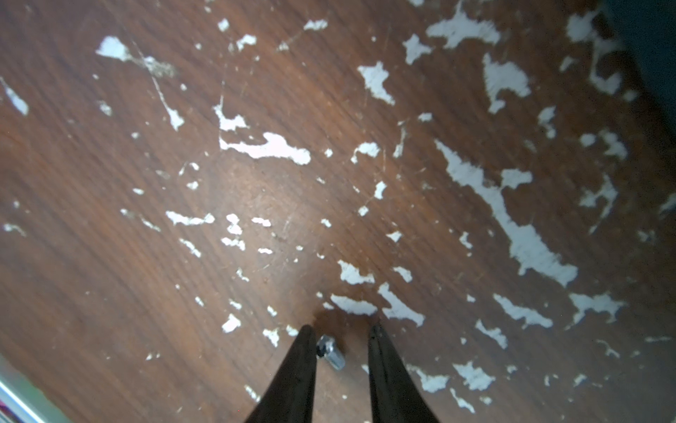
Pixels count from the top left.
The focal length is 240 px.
what is distance of the desktop near column 256, row 175 to the camera
Report lengths in centimetres.
Answer:
About 9.0 cm from the camera.
How far are the desktop near column 256, row 175 and the surface at column 423, row 20 from each other in centimetres?
Answer:
Around 7.5 cm, point to point.
depth from camera for the surface at column 423, row 20
Report lengths in centimetres.
Answer:
7.6 cm or so.
What's the camera's distance to the surface at column 434, row 196 in centimetres?
Answer:
I'd say 8.6 cm.
Need depth of the surface at column 461, row 315 from the camera. Report lengths in centimetres.
Answer:
It's 9.3 cm away.
Estimate the true distance between the surface at column 302, row 31 and the surface at column 125, row 406. Report lengths in centimetres.
Answer:
The distance is about 17.9 cm.
Quick one: the surface at column 125, row 406 or the surface at column 163, row 89, which is farther out from the camera?
Answer:
The more distant is the surface at column 125, row 406.
